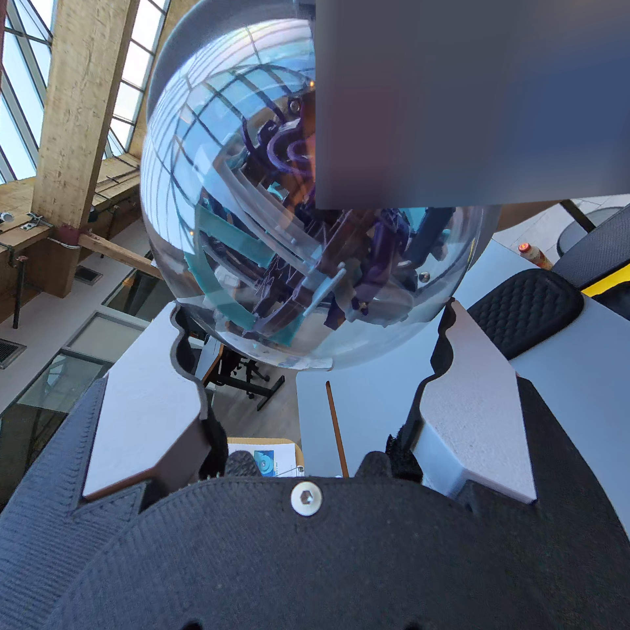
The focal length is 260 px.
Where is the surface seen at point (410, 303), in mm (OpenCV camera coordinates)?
(37, -5, 103)

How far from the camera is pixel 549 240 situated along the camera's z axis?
1194mm

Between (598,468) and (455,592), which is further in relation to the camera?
(598,468)

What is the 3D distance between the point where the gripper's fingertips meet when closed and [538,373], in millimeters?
447

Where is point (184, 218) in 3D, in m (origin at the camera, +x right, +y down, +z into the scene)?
(-0.045, -0.033, 0.092)

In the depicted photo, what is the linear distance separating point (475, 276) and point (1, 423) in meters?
4.95

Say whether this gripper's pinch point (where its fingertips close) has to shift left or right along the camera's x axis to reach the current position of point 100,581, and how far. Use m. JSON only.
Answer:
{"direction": "left", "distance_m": 0.033}

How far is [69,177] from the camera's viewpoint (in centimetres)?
355.2

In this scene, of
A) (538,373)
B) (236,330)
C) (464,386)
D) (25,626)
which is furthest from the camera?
(538,373)

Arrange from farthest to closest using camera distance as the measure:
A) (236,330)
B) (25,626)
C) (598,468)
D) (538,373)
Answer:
(538,373)
(598,468)
(236,330)
(25,626)

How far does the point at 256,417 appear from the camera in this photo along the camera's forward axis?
3006 millimetres

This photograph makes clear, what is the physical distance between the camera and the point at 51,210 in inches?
147.91

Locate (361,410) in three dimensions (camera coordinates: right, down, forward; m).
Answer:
(0.121, 0.247, 0.682)

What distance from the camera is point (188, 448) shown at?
6.6cm

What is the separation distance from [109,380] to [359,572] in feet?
0.27

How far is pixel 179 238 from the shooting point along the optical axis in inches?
3.76

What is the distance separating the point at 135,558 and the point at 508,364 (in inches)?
4.07

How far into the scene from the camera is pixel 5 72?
400.0 centimetres

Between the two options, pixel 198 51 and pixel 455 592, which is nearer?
pixel 455 592

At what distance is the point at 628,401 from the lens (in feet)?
1.07

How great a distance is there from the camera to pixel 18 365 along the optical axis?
3505 mm

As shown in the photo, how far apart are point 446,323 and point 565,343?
1.421 feet

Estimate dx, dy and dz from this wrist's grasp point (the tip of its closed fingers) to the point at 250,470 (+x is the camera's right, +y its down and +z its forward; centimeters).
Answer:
(-1.4, 4.9, -9.3)

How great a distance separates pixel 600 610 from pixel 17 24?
7852 mm

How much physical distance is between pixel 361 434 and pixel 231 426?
335.4 centimetres

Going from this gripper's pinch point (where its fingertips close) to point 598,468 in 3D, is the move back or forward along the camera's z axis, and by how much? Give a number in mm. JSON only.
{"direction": "forward", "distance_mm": 172}

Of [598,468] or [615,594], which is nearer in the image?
[615,594]
